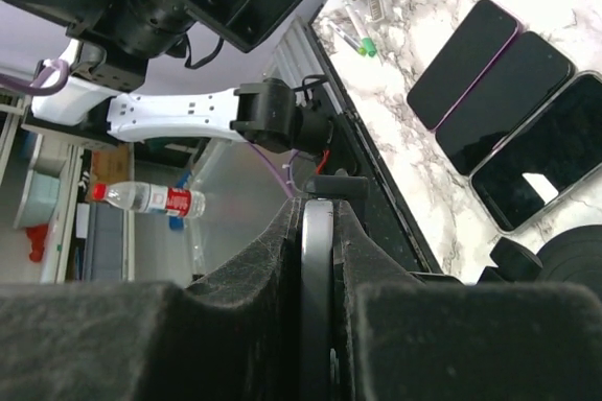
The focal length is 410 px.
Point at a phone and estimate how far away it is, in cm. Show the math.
Position in the image: (486, 30)
Opposite edges: (418, 117), (503, 10)
Apparent size = √((503 − 418)² + (117 − 10)²) = 137 px
Actual size ≈ 14.5 cm
Depth = focal length × actual size / apparent size = 410 × 14.5 / 137 = 43.4 cm
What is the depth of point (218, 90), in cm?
86.1
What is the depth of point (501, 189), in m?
0.383
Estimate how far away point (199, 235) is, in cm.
94.3
